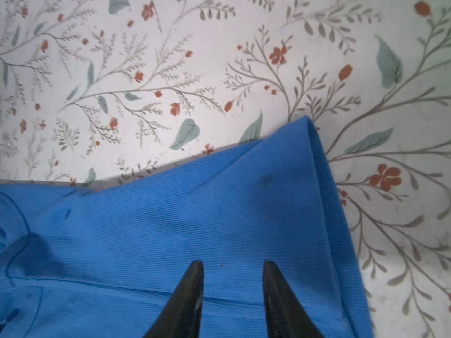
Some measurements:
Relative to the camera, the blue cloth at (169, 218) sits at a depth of 0.16 m.
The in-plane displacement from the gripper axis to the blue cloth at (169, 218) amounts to 0.05 m left and 0.02 m down.
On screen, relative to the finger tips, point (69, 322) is lower.
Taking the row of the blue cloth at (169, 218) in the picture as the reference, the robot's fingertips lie below it.
